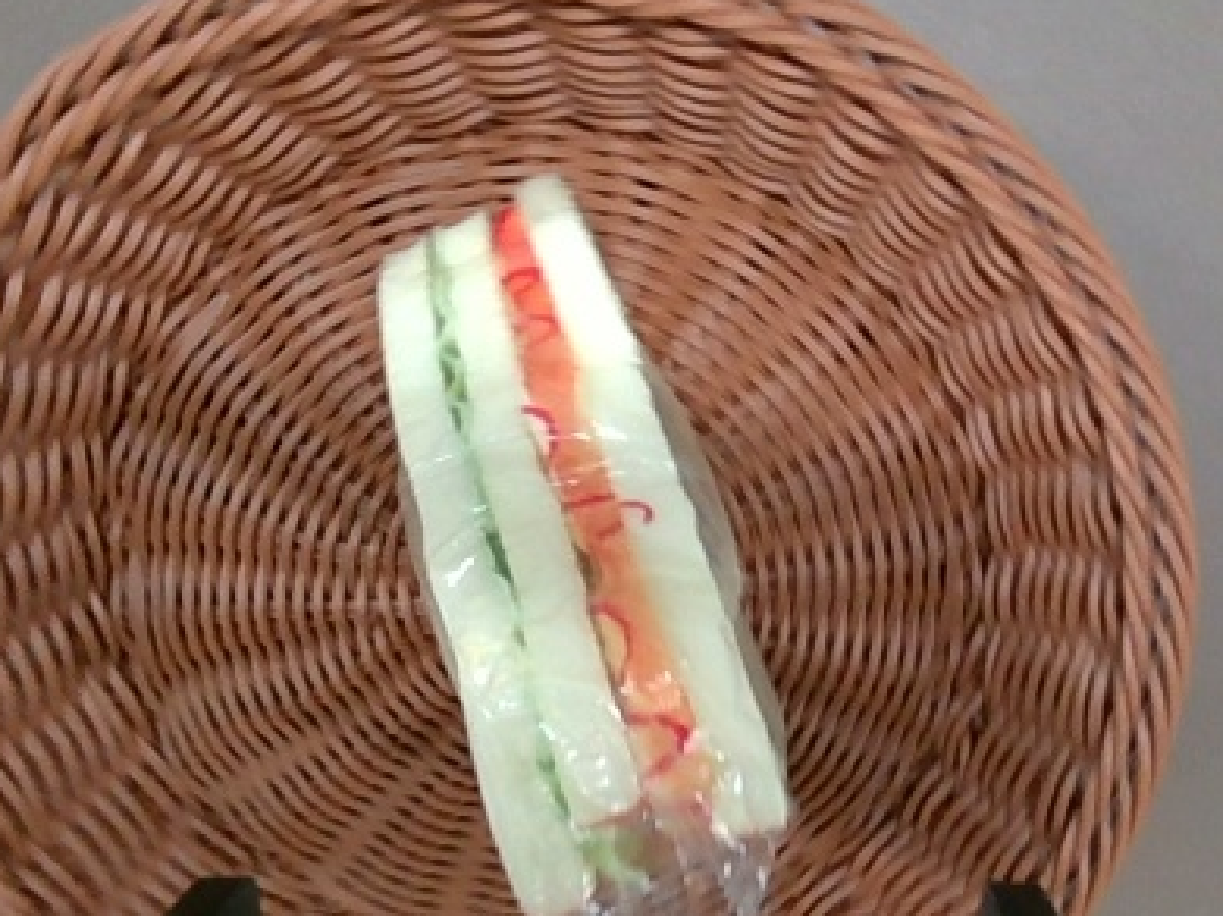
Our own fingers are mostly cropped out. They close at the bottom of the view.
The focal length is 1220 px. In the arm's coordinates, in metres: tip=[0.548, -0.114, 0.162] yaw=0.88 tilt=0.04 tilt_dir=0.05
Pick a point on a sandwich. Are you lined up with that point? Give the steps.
Sandwich: at (572, 594)
Where the gripper would land: (639, 796)
Gap right in the image ≈ -0.012 m
Gap up in the image ≈ 0.027 m
Image right, in the arm's axes = (cos(yaw), sin(yaw)) = (cos(0.88), sin(0.88)) = (0.637, 0.771)
Image up, in the arm's axes = (-sin(yaw), cos(yaw)) = (-0.771, 0.637)
Move = gap right × image right + gap up × image up = -0.012 × (0.637, 0.771) + 0.027 × (-0.771, 0.637) = (-0.028, 0.008) m
Goal = tip + move = (0.548, -0.114) + (-0.028, 0.008) = (0.520, -0.106) m
Length of the move = √((-0.028)² + 0.008²) = 0.029 m
Lined up (within 0.02 m)? 0.029 ≥ 0.02, so no
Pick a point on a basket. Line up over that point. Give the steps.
Basket: at (89, 531)
Where the gripper would land: (639, 796)
Gap right in the image ≈ -0.140 m
Gap up in the image ≈ 0.022 m
Image right, in the arm's axes = (cos(yaw), sin(yaw)) = (cos(0.88), sin(0.88)) = (0.637, 0.771)
Image up, in the arm's axes = (-sin(yaw), cos(yaw)) = (-0.771, 0.637)
Move = gap right × image right + gap up × image up = -0.140 × (0.637, 0.771) + 0.022 × (-0.771, 0.637) = (-0.106, -0.094) m
Goal = tip + move = (0.548, -0.114) + (-0.106, -0.094) = (0.442, -0.208) m
Length of the move = √((-0.106)² + (-0.094)²) = 0.142 m
Lined up already (within 0.02 m)? 0.142 ≥ 0.02, so no
